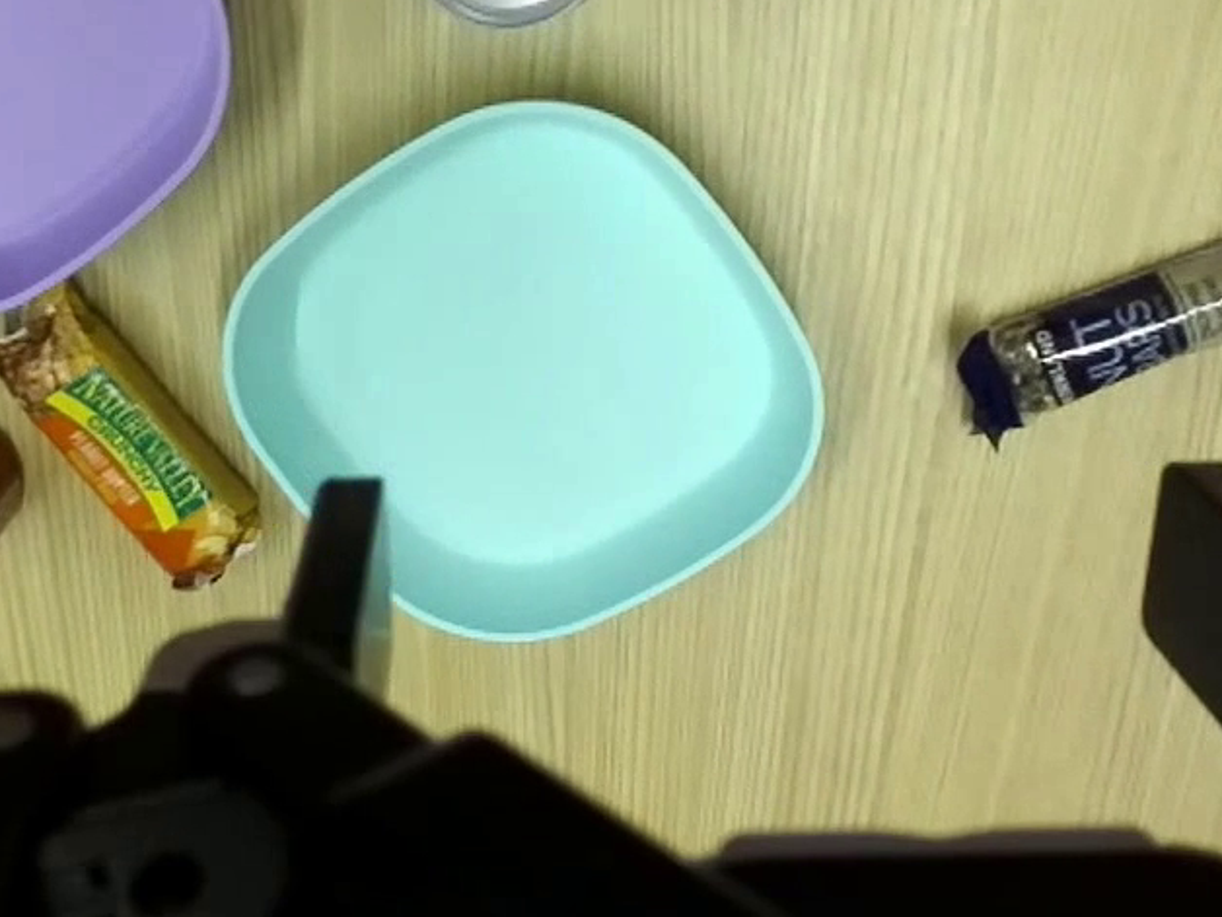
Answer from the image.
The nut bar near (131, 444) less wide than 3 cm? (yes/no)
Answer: no
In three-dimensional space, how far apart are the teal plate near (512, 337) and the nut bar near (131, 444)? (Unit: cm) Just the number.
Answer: 14.4
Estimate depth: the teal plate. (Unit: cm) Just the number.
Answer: 51.0
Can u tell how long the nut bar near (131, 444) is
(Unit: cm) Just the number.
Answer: 11.9
